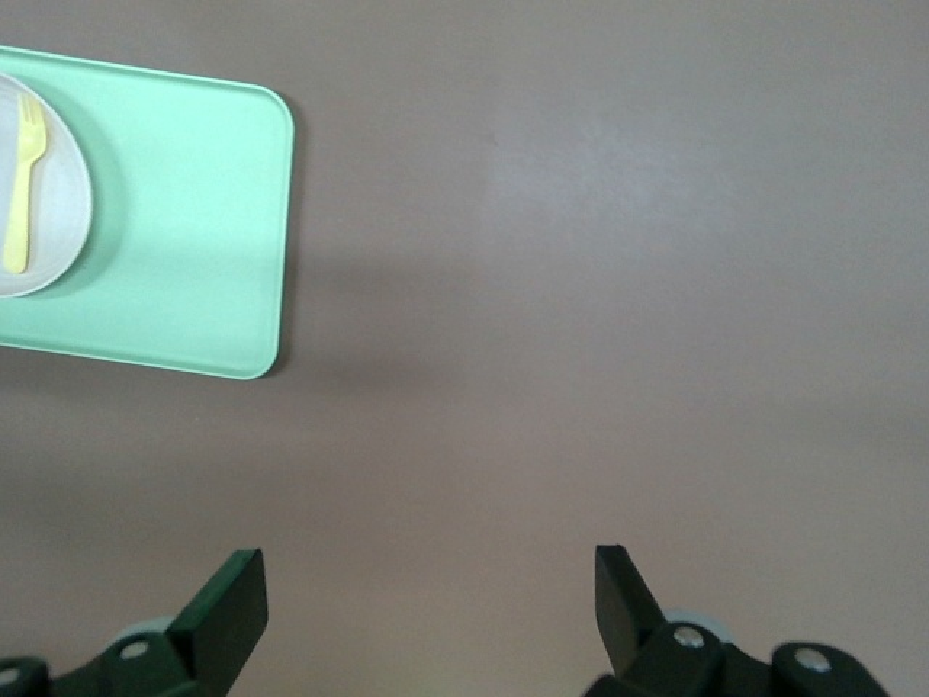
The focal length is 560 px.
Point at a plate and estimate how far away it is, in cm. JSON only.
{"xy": [63, 196], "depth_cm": 50.5}
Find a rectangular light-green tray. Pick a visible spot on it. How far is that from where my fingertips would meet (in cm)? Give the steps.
Where the fingertips would meet: pixel (431, 555), depth ≈ 16.4 cm
Rectangular light-green tray: pixel (172, 286), depth ≈ 52.7 cm
Forward = object depth − fingertip depth = 52.7 − 16.4 = 36.3 cm
Right of the fingertips ≈ -26.9 cm
Down from the fingertips ≈ -12.0 cm
Straight-line distance = √(forward² + right² + down²) = √(36.3² + (-26.9)² + (-12.0)²) = 46.7 cm
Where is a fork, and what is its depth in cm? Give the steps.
Pixel: (34, 131)
Opposite edges: (17, 273), (35, 97)
Span in pixels = √((35 − 17)² + (273 − 97)²) = 177 px
Physical span ≈ 15.8 cm
Distance = focal length × physical span / span in pixels = 560 × 15.8 / 177 = 50.0 cm
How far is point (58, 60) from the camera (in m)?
0.48
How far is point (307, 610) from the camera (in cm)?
60.9
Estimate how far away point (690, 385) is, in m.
0.54
